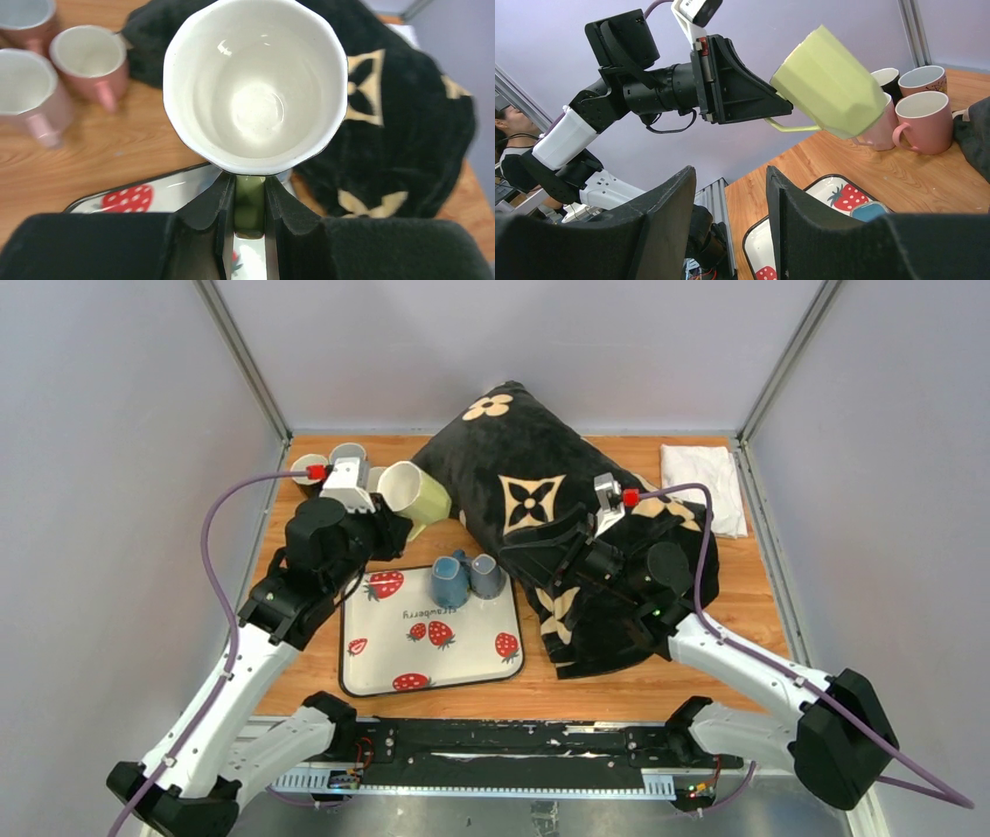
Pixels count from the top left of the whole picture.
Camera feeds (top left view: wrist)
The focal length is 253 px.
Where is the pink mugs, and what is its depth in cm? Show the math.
Pixel: (87, 58)
Edges: (76, 89), (110, 30)
Size in the image = sqrt((110 - 76)^2 + (89 - 30)^2) = 68 px
Real size ≈ 9.4 cm
Distance = focal length * real size / size in the image = 253 * 9.4 / 68 = 35.0 cm
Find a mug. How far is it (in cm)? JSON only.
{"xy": [255, 87], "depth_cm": 13.8}
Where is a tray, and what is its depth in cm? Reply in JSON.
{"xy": [146, 195], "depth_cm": 38.2}
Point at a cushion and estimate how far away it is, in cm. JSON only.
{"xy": [397, 117], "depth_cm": 35.2}
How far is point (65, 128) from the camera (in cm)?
38.0
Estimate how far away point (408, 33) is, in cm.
73.2
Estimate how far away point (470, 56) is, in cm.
68.7
